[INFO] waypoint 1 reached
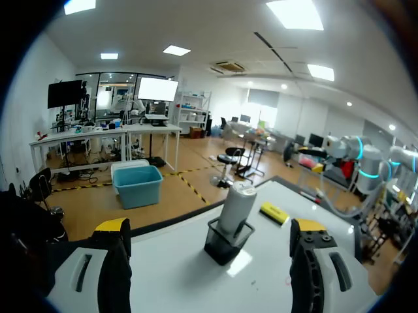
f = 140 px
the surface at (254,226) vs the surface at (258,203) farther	the surface at (258,203)
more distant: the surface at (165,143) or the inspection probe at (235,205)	the surface at (165,143)
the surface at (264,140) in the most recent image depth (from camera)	2.19 m
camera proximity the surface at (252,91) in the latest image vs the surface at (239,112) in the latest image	the surface at (252,91) in the latest image
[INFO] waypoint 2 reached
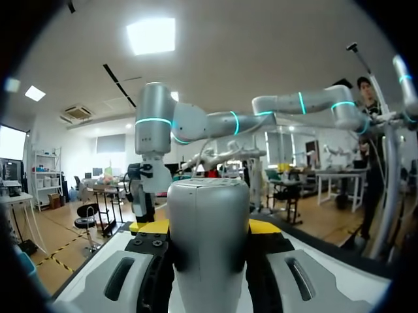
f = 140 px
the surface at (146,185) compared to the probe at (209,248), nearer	the probe at (209,248)
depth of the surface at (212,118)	0.46 m
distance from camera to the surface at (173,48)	1.36 m
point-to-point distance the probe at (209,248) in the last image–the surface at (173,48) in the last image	2.12 m
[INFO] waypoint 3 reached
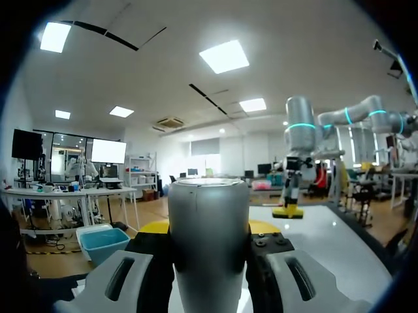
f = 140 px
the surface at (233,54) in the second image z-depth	1.63 m
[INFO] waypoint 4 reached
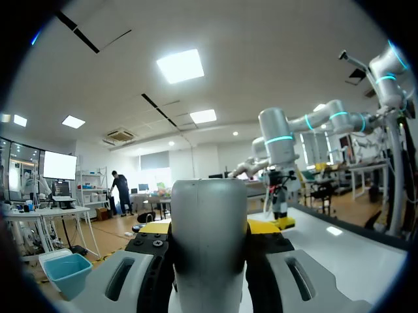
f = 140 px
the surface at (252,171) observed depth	1.74 m
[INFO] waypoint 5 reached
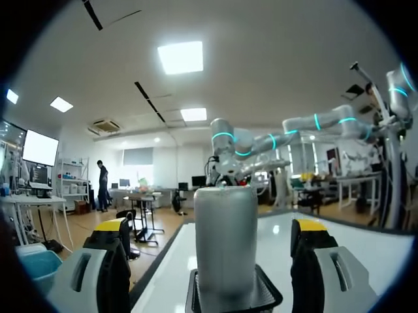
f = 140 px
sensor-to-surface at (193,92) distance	2.45 m
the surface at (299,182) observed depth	2.16 m
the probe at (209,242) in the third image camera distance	0.07 m
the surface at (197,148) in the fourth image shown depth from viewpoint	5.04 m
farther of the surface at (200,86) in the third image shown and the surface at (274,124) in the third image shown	the surface at (274,124) in the third image shown
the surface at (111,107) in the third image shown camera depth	2.65 m
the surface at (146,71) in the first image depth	4.05 m
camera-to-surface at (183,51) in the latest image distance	1.35 m
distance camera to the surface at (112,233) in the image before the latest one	2.06 m
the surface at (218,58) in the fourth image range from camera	1.63 m
